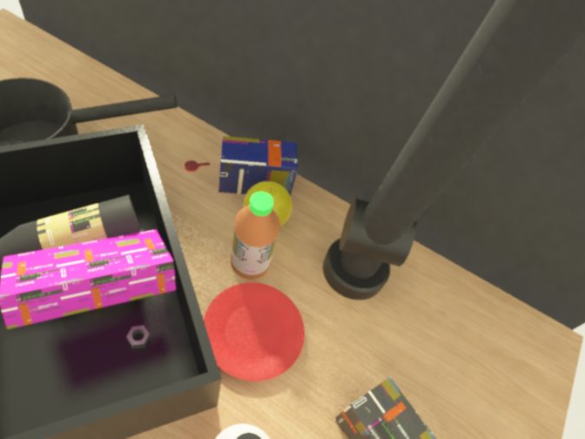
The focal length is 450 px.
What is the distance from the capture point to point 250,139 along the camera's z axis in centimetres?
74.5

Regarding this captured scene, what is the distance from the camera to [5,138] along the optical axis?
74.8 cm

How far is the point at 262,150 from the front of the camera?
0.735 m

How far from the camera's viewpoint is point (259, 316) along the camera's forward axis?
64.3 cm

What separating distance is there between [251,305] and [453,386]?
30.3 centimetres

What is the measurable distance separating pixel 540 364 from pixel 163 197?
594mm

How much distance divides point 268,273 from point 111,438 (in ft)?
1.004

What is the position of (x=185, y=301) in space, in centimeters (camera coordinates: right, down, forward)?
(-13.0, 10.0, 53.3)

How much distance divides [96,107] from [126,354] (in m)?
0.389

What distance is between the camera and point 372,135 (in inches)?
29.11

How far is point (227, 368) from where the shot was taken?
58.2cm

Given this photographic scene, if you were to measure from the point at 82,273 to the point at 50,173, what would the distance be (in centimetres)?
26.2

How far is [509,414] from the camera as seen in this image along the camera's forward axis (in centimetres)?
63.3

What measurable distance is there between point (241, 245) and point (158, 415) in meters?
0.235

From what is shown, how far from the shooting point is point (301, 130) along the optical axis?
2.662 ft

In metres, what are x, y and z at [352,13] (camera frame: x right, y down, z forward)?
(0.080, -0.281, 0.620)

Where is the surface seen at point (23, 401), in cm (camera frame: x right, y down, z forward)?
(-33.0, 22.2, 52.3)

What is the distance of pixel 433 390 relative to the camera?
2.074ft
